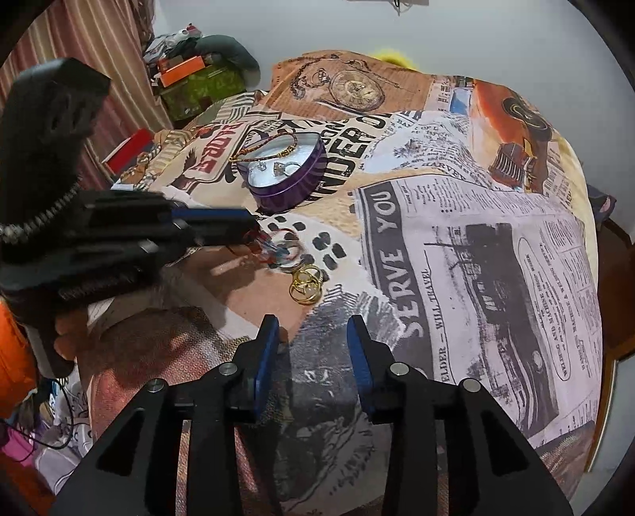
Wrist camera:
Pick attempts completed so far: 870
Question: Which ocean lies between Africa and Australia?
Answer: The Indian Ocean lies between Africa and Australia.

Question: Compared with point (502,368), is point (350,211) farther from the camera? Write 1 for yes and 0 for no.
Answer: 1

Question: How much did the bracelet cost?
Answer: I can't tell the bracelet's price from a photo.

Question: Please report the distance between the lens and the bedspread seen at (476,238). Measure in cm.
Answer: 16.2 centimeters

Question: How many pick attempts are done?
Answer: 870 pick attempts

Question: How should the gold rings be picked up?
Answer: Pinch them gently with a light grip so they don't bend or slip away.

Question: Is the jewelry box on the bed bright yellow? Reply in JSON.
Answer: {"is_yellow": false, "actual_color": "purple"}

